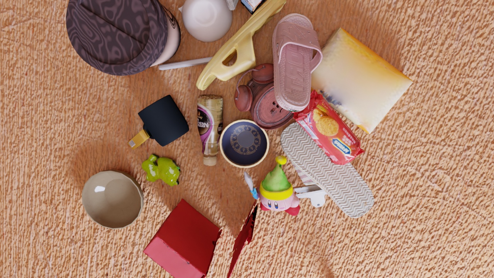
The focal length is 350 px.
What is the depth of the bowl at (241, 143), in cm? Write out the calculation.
Opposite edges: (219, 143), (269, 143)
Real size ≈ 11.7 cm
Size in pixels = 269 - 219 = 50 px
Distance from the camera = focal length × real size / size in pixels = 350 × 11.7 / 50 = 81.9 cm
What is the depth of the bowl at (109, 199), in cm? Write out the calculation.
Opposite edges: (81, 199), (143, 199)
Real size ≈ 15.6 cm
Size in pixels = 143 - 81 = 62 px
Distance from the camera = focal length × real size / size in pixels = 350 × 15.6 / 62 = 88.1 cm
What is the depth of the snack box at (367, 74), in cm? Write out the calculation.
Opposite edges: (322, 47), (395, 103)
Real size ≈ 20.1 cm
Size in pixels = √((395 - 322)² + (103 - 47)²) = 92 px
Distance from the camera = focal length × real size / size in pixels = 350 × 20.1 / 92 = 76.5 cm
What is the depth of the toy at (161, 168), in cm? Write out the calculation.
Opposite edges: (141, 165), (180, 174)
Real size ≈ 9.8 cm
Size in pixels = √((180 - 141)² + (174 - 165)²) = 40 px
Distance from the camera = focal length × real size / size in pixels = 350 × 9.8 / 40 = 85.8 cm
